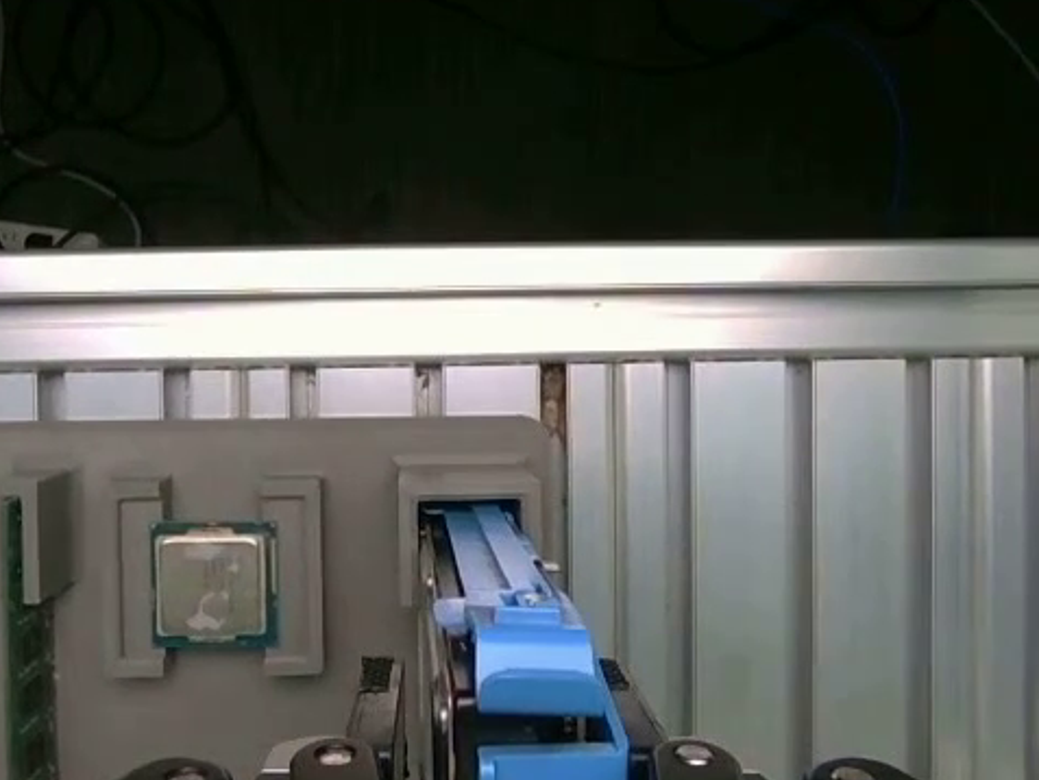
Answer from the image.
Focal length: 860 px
### I'm wondering whether the square silver processor chip near x=216, y=591 is less wide than 80 mm.
A) No
B) Yes
B)

### depth from camera for the square silver processor chip near x=216, y=591
A) 143 mm
B) 253 mm
B)

